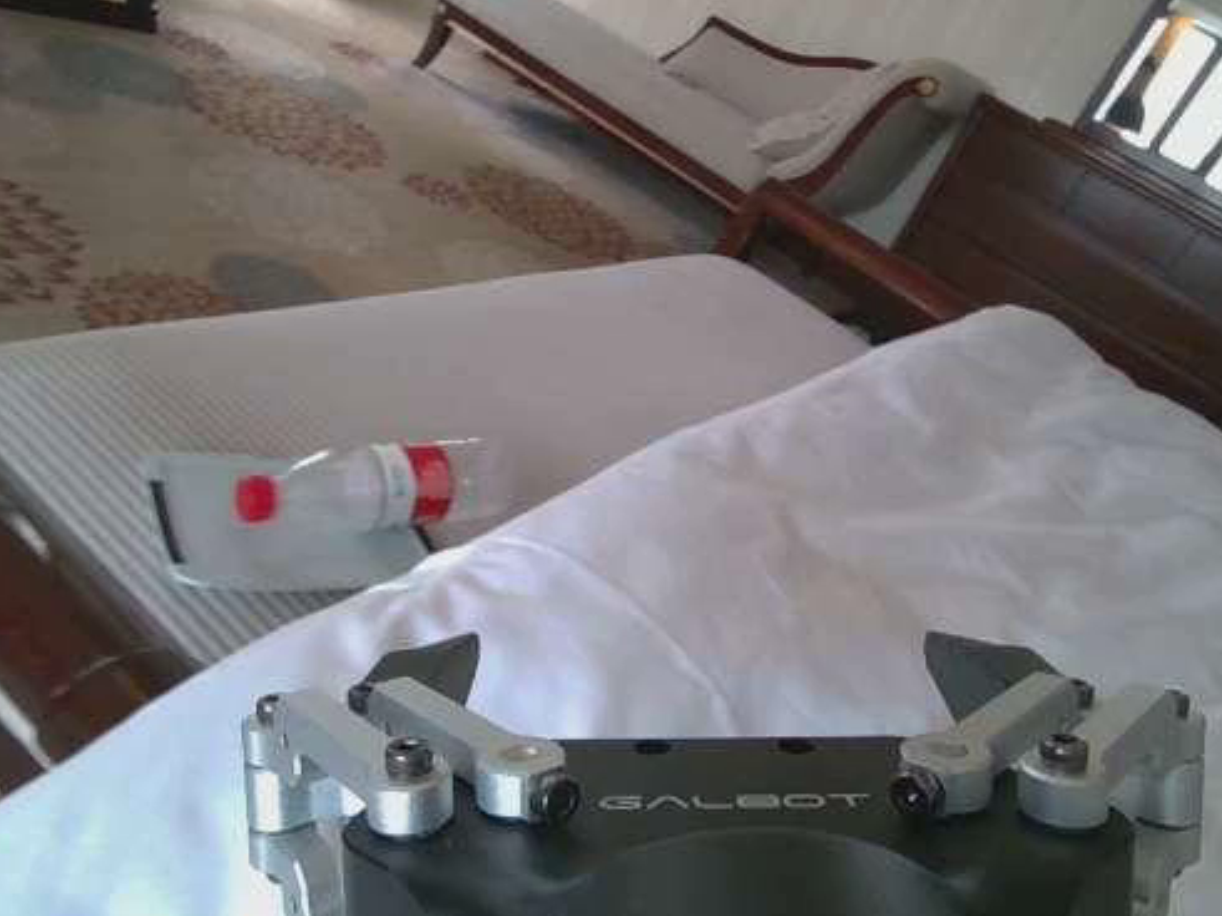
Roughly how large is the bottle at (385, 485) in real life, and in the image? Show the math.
Physical size ≈ 20.7 cm
Opposite edges: (235, 505), (509, 470)
Size in pixels = √((509 - 235)² + (505 - 470)²) = 276 px
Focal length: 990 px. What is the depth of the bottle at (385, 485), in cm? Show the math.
Distance from the camera = focal length × physical size / size in pixels = 990 × 20.7 / 276 = 74.2 cm
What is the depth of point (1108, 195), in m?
2.89
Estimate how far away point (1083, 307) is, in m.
2.98
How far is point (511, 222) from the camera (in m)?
2.77
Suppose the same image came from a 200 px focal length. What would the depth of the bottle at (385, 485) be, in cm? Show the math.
Distance from the camera = focal length × physical size / size in pixels = 200 × 20.7 / 276 = 15.0 cm
